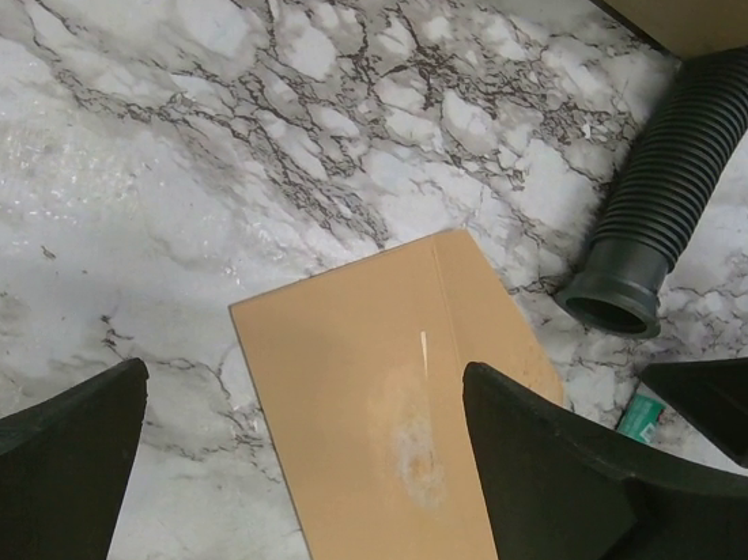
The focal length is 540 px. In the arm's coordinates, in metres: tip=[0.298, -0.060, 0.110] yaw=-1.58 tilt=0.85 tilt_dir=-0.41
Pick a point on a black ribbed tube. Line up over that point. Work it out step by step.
Black ribbed tube: at (687, 143)
Spot straight below the gripper: (223, 326)
Gap right in the image: about 0.248 m
Gap up in the image: about 0.091 m
Image right, in the arm's axes = (cos(yaw), sin(yaw)) = (cos(-1.58), sin(-1.58)) = (-0.009, -1.000)
Image up, in the arm's axes = (-sin(yaw), cos(yaw)) = (1.000, -0.009)
Move = gap right * image right + gap up * image up = 0.248 * (-0.009, -1.000) + 0.091 * (1.000, -0.009) = (0.089, -0.249) m
Target = tip + move = (0.298, -0.060) + (0.089, -0.249) = (0.387, -0.309) m
Length of the move = sqrt(0.089^2 + (-0.249)^2) = 0.264 m
Lined up before moving (within 0.02 m)? 0.264 >= 0.02, so no
